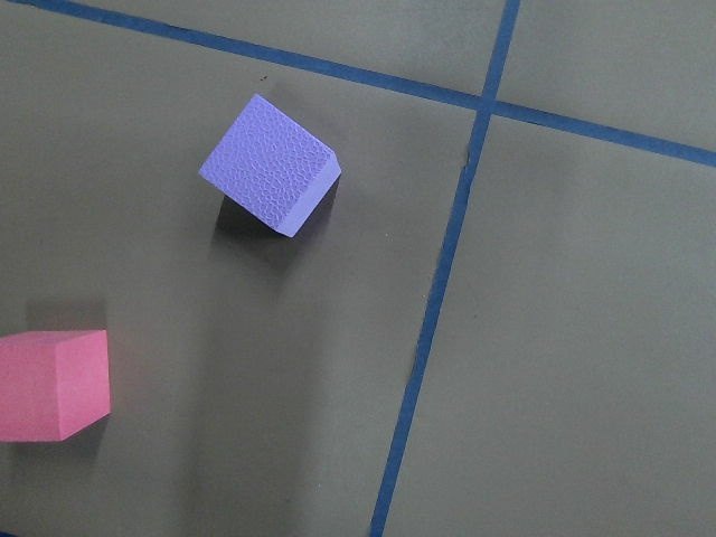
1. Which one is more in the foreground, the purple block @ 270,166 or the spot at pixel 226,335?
The purple block @ 270,166.
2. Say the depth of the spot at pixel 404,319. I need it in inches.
14.5 inches.
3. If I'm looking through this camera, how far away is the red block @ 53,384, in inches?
12.3 inches.
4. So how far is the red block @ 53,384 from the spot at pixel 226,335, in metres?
0.111 metres.
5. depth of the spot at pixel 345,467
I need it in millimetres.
372 millimetres.
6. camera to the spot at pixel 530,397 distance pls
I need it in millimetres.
364 millimetres.
